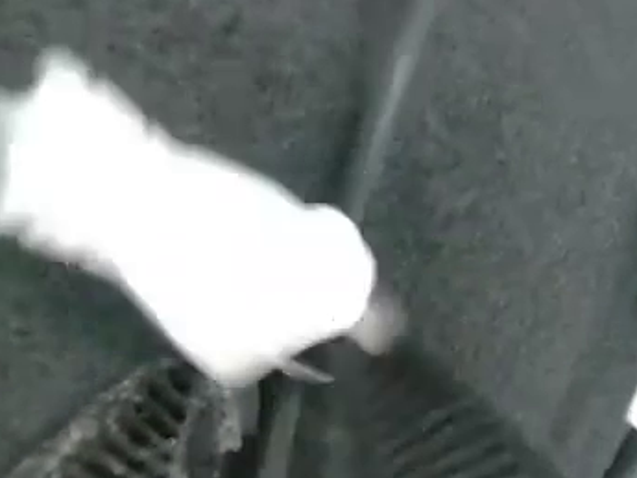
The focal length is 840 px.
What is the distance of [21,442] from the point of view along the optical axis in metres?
0.105

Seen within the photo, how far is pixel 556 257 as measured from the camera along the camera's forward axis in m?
0.129

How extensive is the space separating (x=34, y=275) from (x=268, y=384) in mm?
37

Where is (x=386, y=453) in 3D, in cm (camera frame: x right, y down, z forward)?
(0.8, 2.5, 9.9)

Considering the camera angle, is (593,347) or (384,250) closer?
(384,250)

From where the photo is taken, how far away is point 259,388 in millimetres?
118

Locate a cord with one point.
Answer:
(390, 32)

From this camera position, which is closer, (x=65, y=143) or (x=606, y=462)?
(x=65, y=143)

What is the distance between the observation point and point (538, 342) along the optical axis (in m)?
0.134

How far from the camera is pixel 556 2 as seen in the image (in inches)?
4.42

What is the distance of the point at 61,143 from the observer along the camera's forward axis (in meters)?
0.094

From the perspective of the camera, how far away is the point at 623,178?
12.9 cm

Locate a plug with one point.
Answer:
[178, 242]

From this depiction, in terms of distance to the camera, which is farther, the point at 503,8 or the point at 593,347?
the point at 593,347

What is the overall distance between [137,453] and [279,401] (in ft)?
0.084

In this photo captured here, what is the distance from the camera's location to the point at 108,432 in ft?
0.328

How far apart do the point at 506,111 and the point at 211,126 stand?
0.042 m

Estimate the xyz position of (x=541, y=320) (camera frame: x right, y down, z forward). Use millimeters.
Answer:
(35, 13, 133)
